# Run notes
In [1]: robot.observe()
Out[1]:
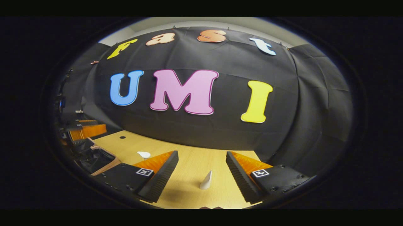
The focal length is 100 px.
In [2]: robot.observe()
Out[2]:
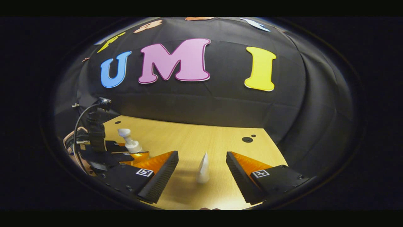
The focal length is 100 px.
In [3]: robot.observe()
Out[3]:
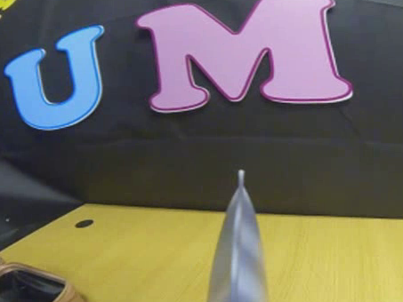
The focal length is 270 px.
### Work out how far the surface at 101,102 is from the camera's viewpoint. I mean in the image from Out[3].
22.7 in

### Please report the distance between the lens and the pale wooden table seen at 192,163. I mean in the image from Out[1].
18.2 in

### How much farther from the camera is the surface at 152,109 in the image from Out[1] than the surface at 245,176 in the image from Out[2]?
17.7 in

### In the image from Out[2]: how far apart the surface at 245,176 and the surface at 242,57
18.5 in

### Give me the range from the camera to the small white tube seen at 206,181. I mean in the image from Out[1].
10.4 in

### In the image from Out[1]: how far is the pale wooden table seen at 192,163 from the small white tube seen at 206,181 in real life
8.3 in

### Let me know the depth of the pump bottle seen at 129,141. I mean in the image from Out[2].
8.3 in

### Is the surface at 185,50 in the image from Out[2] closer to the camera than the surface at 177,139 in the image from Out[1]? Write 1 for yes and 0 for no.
1

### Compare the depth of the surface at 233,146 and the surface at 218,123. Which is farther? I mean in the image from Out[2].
The surface at 218,123

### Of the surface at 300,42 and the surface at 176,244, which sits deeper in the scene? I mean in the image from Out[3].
The surface at 176,244

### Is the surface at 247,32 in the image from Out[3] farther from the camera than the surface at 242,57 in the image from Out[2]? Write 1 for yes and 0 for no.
1

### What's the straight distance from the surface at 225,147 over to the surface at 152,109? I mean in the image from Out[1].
21.5 in

